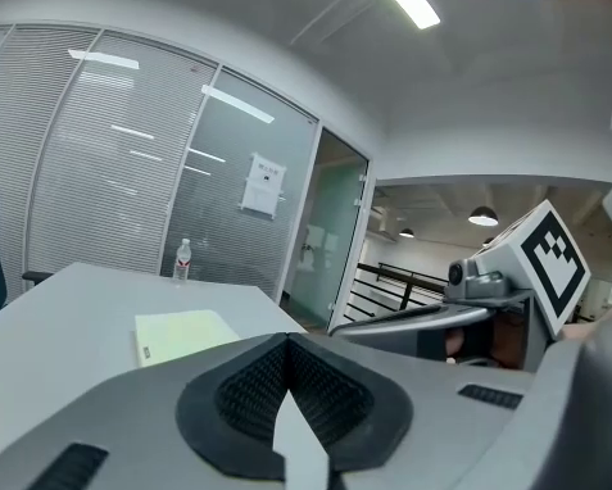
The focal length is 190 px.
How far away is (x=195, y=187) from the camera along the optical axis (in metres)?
1.236

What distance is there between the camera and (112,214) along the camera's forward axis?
2.978 ft

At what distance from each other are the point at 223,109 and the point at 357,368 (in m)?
1.733

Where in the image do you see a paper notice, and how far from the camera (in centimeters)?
(262,185), 154.4 centimeters

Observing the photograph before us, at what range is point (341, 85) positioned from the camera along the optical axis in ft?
6.244

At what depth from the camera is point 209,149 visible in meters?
1.239

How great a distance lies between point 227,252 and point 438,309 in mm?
1525

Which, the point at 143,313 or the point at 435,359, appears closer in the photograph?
the point at 435,359

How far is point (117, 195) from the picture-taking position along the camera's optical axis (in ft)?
2.986

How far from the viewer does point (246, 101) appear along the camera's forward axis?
132.6 centimetres

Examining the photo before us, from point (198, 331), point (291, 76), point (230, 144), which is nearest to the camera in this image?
point (198, 331)

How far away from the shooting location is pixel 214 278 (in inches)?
56.74

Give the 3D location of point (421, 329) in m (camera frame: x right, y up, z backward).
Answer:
(0.061, -0.044, -0.090)

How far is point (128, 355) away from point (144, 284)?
478 millimetres

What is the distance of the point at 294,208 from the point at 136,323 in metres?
1.554

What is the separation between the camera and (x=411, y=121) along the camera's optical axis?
217.3cm

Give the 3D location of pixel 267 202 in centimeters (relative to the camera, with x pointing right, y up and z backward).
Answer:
(-32.6, 36.9, -159.9)

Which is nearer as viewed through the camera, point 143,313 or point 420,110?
point 143,313
